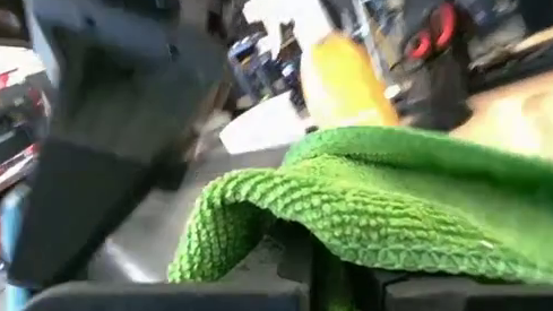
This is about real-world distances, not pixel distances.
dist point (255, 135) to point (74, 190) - 46 centimeters
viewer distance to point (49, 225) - 11 centimeters
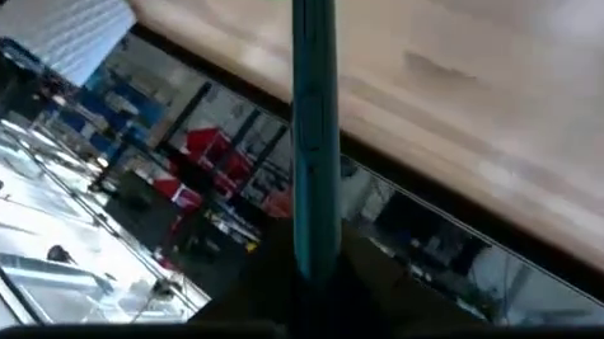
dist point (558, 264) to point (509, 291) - 262 centimeters
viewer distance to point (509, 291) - 268 centimeters
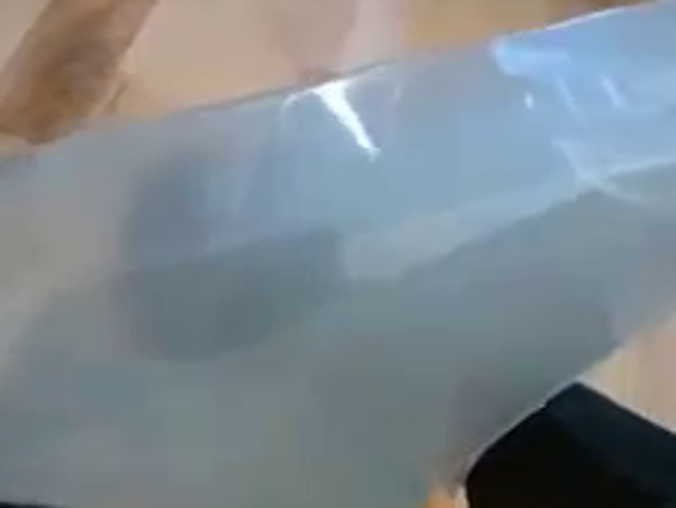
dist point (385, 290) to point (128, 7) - 42 centimeters
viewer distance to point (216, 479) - 7 centimeters
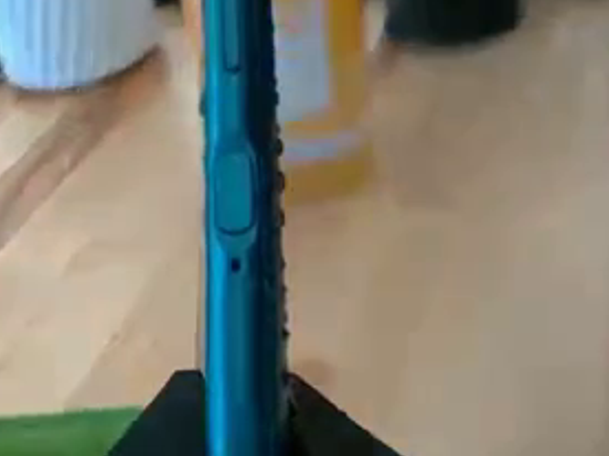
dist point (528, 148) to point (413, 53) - 14 centimeters
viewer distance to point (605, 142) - 38 centimeters
